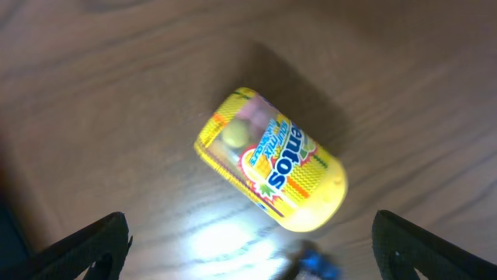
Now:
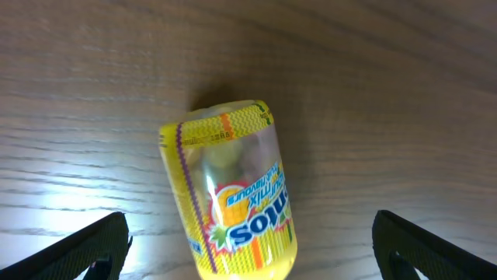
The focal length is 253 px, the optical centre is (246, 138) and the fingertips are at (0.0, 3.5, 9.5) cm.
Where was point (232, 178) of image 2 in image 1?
[246, 146]
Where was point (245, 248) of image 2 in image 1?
[286, 187]
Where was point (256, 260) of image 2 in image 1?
[300, 191]
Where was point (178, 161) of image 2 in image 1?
[210, 157]
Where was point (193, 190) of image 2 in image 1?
[229, 169]
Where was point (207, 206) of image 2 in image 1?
[243, 174]
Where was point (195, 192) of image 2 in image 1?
[231, 170]
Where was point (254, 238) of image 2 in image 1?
[287, 177]
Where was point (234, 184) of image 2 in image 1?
[248, 150]
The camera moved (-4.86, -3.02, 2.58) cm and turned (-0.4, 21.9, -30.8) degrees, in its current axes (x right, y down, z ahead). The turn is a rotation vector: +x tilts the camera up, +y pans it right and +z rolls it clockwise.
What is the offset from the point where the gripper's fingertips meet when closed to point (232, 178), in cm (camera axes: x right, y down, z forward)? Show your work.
Same point in image 1: (246, 146)
Lens distortion: small
With the camera's turn undone = (246, 146) rotated by (0.4, -21.9, 30.8) degrees = (145, 117)
Shift in x = 145 - 232 = -87 px
Pixels from centre = 145 - 246 = -101 px
Depth = (focal length * move right - pixels from centre * move ahead) / shift = (253 * (-4.86) - (-101) * 2.58) / (-87) = (-1229.58 - (-260.58)) / (-87) = -969 / (-87) = 11.1 cm
Right of the camera = (x - centre x) * depth / focal length = (232 - 246) * 11.1 / 253 = -0.6 cm
Down from the camera = (y - centre y) * depth / focal length = (178 - 138) * 11.1 / 253 = 1.8 cm
From the fingertips = (right, down, depth) - fingertips = (-0.6, 1.8, 11.1) - (0.0, 3.5, 9.5) = (-0.6, -1.7, 1.6) cm
Would the fingertips close on that exact spot? no
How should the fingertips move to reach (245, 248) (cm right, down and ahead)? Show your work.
Same point in image 1: (286, 187)
Lens distortion: small
With the camera's turn undone = (286, 187) rotated by (0.4, -21.9, 30.8) degrees = (161, 175)
Shift in x = 161 - 245 = -84 px
Pixels from centre = 161 - 246 = -85 px
Depth = (focal length * move right - pixels from centre * move ahead) / shift = (253 * (-4.86) - (-85) * 2.58) / (-84) = (-1229.58 - (-219.3)) / (-84) = -1010.28 / (-84) = 12.0 cm
Right of the camera = (x - centre x) * depth / focal length = (245 - 246) * 12.0 / 253 = 0.0 cm
Down from the camera = (y - centre y) * depth / focal length = (248 - 138) * 12.0 / 253 = 5.2 cm
From the fingertips = (right, down, depth) - fingertips = (0.0, 5.2, 12.0) - (0.0, 3.5, 9.5) = (0.0, 1.7, 2.5) cm
Would the fingertips close on that exact spot? no
